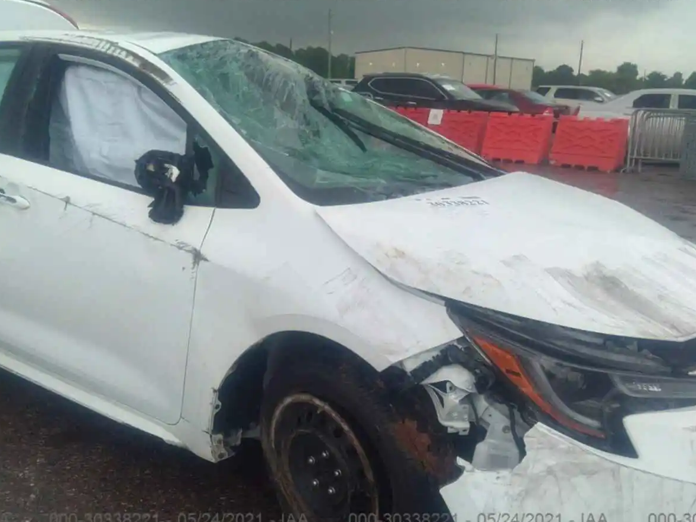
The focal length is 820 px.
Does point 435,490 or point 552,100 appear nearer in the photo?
point 435,490

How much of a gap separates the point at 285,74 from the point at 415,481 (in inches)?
80.8

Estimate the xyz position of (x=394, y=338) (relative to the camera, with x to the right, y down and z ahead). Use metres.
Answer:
(0.14, 0.23, 2.40)

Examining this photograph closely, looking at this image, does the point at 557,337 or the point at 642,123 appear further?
the point at 642,123

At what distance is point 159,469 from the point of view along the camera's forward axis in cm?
346

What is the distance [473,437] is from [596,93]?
934 inches

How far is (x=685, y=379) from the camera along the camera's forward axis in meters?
2.32

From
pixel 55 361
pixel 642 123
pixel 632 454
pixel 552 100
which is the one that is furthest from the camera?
pixel 552 100

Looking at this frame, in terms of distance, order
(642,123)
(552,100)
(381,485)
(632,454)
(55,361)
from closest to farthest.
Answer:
(632,454) → (381,485) → (55,361) → (642,123) → (552,100)

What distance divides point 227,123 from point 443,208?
85 cm

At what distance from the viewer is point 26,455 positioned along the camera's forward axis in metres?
3.49

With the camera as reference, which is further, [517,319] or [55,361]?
[55,361]

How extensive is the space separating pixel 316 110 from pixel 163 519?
180cm

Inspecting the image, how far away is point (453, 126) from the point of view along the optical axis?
1706 centimetres

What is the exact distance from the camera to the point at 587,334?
232 cm

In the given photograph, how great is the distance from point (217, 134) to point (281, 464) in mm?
1196

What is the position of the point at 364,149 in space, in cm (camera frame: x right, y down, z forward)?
(7, -46, 344)

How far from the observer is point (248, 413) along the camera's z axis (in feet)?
9.75

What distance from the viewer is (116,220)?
3.07 m

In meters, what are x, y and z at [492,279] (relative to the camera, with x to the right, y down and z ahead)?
(0.42, 0.06, 2.43)

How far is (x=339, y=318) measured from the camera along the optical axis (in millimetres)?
2492

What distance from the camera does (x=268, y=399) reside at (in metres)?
2.80

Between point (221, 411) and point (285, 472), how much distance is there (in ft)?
1.01
